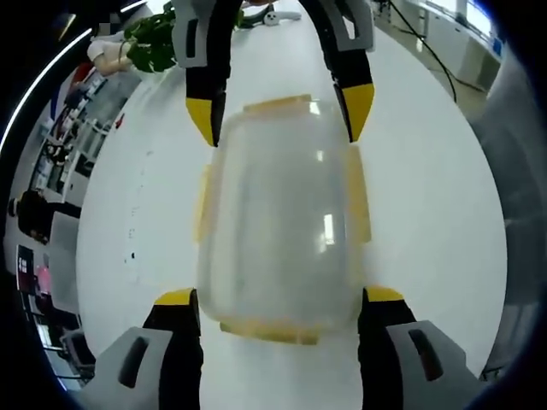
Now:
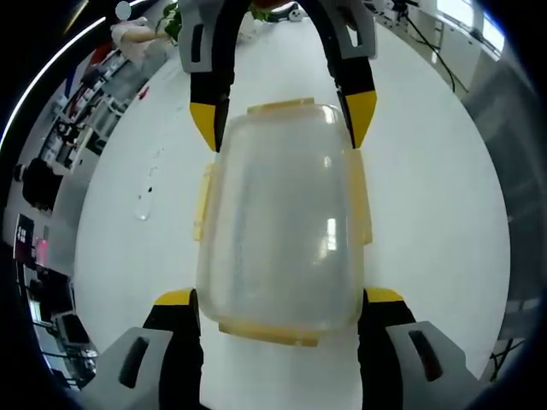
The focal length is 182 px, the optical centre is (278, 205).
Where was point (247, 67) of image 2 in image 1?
hidden
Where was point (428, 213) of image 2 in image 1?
[419, 292]
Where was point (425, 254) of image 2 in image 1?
hidden
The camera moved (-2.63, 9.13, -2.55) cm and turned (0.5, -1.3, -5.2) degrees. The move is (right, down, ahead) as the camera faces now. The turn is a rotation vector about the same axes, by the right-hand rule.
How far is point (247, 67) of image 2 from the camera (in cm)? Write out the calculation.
In image 1: hidden, so can't triangulate
Estimated depth ≈ 32.5 cm
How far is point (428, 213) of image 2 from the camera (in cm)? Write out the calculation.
In image 1: (419, 292)
Lens distortion: too large to triangulate
Estimated depth ≈ 14.4 cm
